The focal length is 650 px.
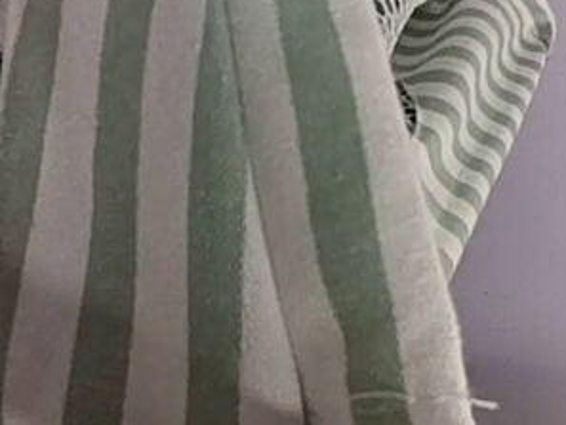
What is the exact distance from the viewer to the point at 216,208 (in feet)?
0.298

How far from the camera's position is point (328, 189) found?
8.7 centimetres

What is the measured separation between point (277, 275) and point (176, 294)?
0.014m

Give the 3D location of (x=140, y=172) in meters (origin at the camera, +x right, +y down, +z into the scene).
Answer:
(-0.021, -0.006, 0.093)

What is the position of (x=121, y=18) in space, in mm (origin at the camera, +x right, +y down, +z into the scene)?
(-26, -30, 97)

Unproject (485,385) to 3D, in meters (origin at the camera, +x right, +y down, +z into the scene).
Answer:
(0.224, 0.201, 0.698)

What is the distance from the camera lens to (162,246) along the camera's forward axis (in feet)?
0.299

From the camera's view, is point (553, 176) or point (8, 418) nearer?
point (8, 418)

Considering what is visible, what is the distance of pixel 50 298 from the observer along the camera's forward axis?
0.090m

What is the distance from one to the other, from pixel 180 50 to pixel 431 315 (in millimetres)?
53

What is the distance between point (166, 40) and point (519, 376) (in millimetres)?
682

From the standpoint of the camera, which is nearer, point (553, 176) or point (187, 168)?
point (187, 168)

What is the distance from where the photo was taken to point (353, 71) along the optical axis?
0.089 meters

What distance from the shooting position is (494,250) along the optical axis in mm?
694

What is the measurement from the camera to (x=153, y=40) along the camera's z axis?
0.096m

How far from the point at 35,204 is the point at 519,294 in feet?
2.185

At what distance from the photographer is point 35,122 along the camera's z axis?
0.094 metres

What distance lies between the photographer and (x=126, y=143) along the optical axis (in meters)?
0.094

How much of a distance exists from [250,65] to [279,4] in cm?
1.0

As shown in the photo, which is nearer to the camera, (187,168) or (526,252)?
(187,168)

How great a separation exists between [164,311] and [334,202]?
0.028 m
